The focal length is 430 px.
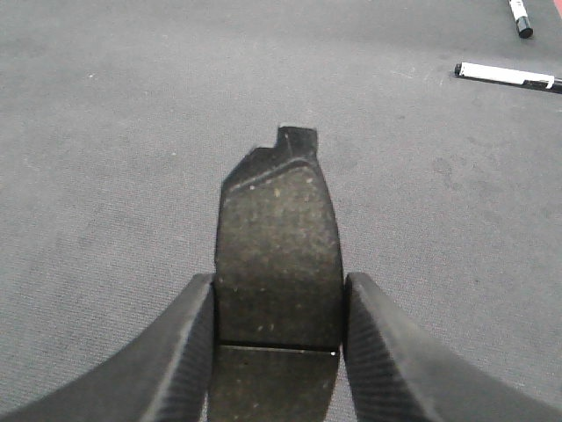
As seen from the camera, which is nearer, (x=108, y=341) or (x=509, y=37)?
(x=108, y=341)

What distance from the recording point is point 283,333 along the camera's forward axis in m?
0.12

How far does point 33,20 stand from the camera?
63.1cm

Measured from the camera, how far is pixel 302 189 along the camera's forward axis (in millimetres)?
118

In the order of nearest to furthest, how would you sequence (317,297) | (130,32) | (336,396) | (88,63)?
1. (317,297)
2. (336,396)
3. (88,63)
4. (130,32)

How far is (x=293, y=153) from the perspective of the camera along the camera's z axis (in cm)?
12.3

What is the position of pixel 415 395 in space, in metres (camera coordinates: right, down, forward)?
(0.020, 0.030, 0.067)

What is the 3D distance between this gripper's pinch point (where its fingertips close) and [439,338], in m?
0.26

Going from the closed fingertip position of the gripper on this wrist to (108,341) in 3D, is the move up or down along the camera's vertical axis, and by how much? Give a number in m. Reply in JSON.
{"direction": "down", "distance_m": 0.077}

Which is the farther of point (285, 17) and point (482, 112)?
point (285, 17)

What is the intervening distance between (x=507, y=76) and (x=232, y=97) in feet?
1.14

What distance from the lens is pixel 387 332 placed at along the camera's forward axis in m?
0.09

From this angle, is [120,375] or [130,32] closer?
[120,375]

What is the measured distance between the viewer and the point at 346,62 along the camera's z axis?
58.0cm

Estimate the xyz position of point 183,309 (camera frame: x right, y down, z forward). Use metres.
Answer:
(-0.021, 0.024, 0.095)

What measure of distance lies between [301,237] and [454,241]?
31.8cm

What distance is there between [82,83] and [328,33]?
0.34m

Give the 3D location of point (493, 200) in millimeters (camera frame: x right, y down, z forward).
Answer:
(208, 3, 429)

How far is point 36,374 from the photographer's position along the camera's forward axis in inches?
12.11

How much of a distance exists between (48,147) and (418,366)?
47.3 centimetres

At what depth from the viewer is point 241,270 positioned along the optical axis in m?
0.11

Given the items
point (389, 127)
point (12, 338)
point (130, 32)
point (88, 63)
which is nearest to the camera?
point (12, 338)

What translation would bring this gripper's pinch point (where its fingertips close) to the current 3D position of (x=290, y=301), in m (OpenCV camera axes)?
(0.002, -0.002, -0.007)

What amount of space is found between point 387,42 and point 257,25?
18.9 cm

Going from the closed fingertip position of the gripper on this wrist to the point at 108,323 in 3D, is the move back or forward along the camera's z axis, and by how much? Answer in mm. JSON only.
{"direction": "forward", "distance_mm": 213}

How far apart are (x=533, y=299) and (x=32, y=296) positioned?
1.321 feet

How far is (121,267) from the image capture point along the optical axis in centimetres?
36.5
